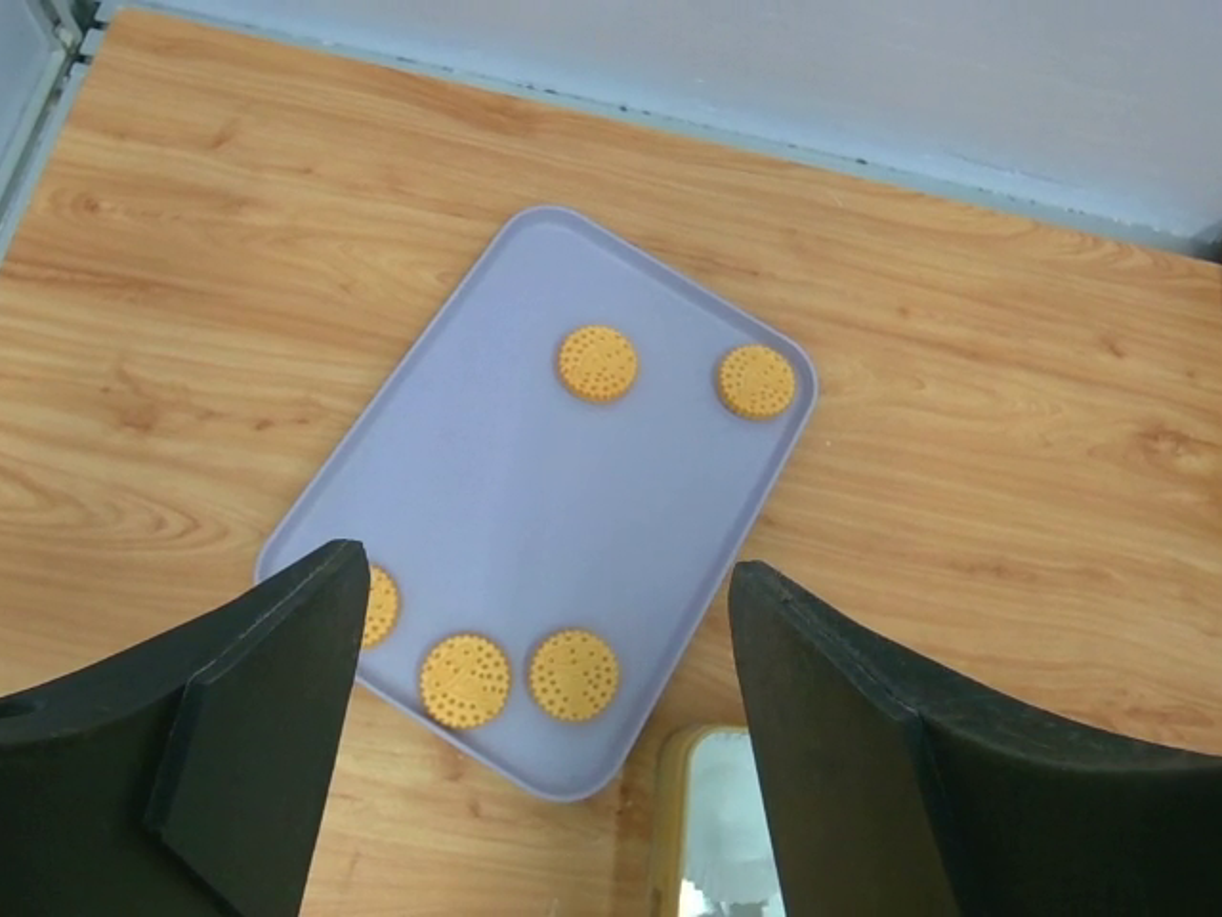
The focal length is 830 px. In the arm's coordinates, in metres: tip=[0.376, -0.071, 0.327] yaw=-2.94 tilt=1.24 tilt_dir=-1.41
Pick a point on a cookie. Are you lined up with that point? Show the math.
Cookie: at (464, 667)
Going straight down, the gripper lands at: (482, 706)
Offset right in the picture ≈ -0.010 m
Offset up in the picture ≈ 0.019 m
Picture right, in the arm's axes = (cos(yaw), sin(yaw)) = (cos(-2.94), sin(-2.94)) = (-0.980, -0.200)
Picture up, in the arm's axes = (-sin(yaw), cos(yaw)) = (0.200, -0.980)
Move = offset right * picture right + offset up * picture up = -0.010 * (-0.980, -0.200) + 0.019 * (0.200, -0.980) = (0.014, -0.017) m
New position = tip + move = (0.376, -0.071) + (0.014, -0.017) = (0.390, -0.088) m
Distance to move = sqrt(0.014^2 + (-0.017)^2) = 0.022 m
Lined up (within 0.02 m)? 0.022 >= 0.02, so no
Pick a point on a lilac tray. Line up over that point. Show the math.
Lilac tray: at (548, 511)
Going straight down, the gripper lands at: (482, 706)
Offset right in the picture ≈ 0.032 m
Offset up in the picture ≈ 0.109 m
Picture right, in the arm's axes = (cos(yaw), sin(yaw)) = (cos(-2.94), sin(-2.94)) = (-0.980, -0.200)
Picture up, in the arm's axes = (-sin(yaw), cos(yaw)) = (0.200, -0.980)
Move = offset right * picture right + offset up * picture up = 0.032 * (-0.980, -0.200) + 0.109 * (0.200, -0.980) = (-0.010, -0.113) m
New position = tip + move = (0.376, -0.071) + (-0.010, -0.113) = (0.366, -0.184) m
Distance to move = sqrt((-0.010)^2 + (-0.113)^2) = 0.113 m
Lined up to begin with (within 0.02 m)? 0.113 >= 0.02, so no
